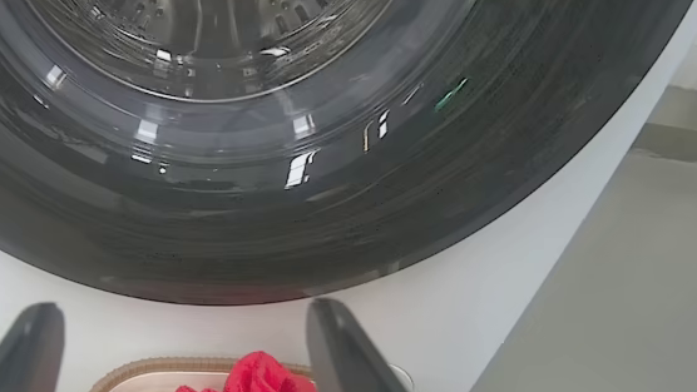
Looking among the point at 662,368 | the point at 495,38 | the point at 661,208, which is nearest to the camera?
the point at 495,38

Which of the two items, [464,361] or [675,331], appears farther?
[675,331]

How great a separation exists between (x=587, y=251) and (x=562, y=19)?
0.905 m

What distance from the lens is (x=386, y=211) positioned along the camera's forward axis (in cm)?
45.0

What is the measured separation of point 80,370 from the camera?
52.0 cm

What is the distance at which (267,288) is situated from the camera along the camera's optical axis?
0.455 meters

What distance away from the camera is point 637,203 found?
4.854ft

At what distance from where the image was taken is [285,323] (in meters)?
0.525

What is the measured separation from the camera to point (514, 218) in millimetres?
485

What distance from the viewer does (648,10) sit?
1.264 feet

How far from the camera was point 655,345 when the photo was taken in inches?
41.90

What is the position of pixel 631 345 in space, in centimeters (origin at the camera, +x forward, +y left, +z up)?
(104.0, -42.0, -23.1)

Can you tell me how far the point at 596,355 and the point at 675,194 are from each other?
2.382 feet

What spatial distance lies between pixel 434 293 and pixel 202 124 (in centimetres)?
23.0

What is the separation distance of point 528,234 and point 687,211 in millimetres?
1190

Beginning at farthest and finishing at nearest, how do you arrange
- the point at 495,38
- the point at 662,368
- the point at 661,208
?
the point at 661,208 > the point at 662,368 > the point at 495,38

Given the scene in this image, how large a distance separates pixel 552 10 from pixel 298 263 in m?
0.220

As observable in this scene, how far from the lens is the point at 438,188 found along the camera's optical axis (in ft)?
1.466

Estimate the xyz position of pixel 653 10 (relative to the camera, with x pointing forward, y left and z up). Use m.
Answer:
(0.384, -0.158, 0.098)

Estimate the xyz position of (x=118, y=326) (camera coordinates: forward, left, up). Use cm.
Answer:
(50.5, 20.0, -11.5)

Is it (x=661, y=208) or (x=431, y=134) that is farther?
(x=661, y=208)

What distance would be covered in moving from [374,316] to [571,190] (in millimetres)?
170
